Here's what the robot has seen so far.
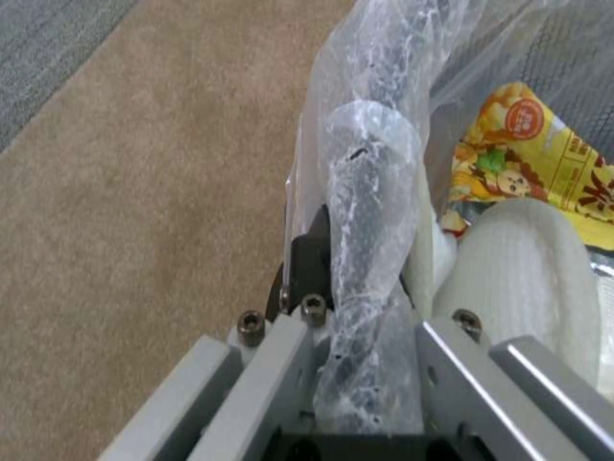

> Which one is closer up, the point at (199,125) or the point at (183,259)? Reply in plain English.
Looking at the point at (199,125) and the point at (183,259), the camera sits closer to the point at (183,259).
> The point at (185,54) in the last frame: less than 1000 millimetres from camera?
yes
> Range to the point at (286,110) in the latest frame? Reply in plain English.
Seen from the camera, the point at (286,110) in the latest frame lies at a depth of 518 millimetres.
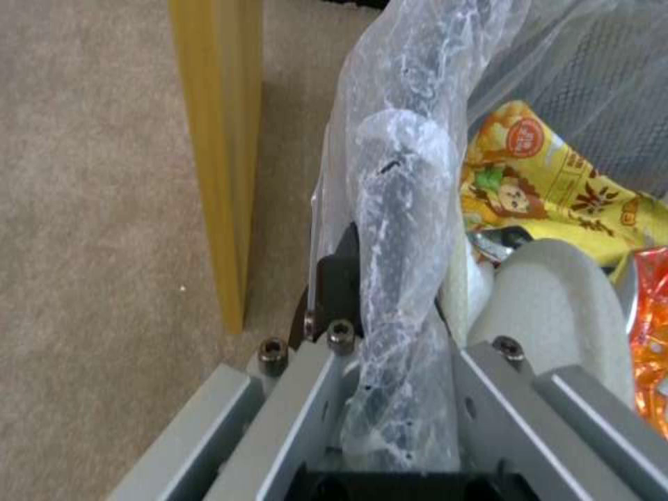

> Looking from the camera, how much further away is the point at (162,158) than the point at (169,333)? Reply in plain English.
The depth of the point at (162,158) minus the depth of the point at (169,333) comes out to 108 millimetres.
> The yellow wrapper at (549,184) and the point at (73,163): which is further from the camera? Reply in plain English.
Of the yellow wrapper at (549,184) and the point at (73,163), the one sitting further away is the point at (73,163).
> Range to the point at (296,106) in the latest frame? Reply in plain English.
The point at (296,106) in the latest frame sits 592 millimetres from the camera.
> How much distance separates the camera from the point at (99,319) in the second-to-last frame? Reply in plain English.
The depth of the point at (99,319) in the second-to-last frame is 345 millimetres.
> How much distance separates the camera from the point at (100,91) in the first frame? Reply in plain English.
The camera is separated from the point at (100,91) in the first frame by 471 millimetres.
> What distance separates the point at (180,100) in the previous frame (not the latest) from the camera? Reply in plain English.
The point at (180,100) in the previous frame (not the latest) appears at a camera distance of 489 millimetres.
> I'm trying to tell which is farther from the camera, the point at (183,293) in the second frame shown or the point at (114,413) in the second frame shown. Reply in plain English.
In terms of distance to the camera, between the point at (183,293) in the second frame shown and the point at (114,413) in the second frame shown the larger belongs to the point at (183,293) in the second frame shown.
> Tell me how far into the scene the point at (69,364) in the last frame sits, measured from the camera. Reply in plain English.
Relative to the camera, the point at (69,364) in the last frame sits at a depth of 367 millimetres.
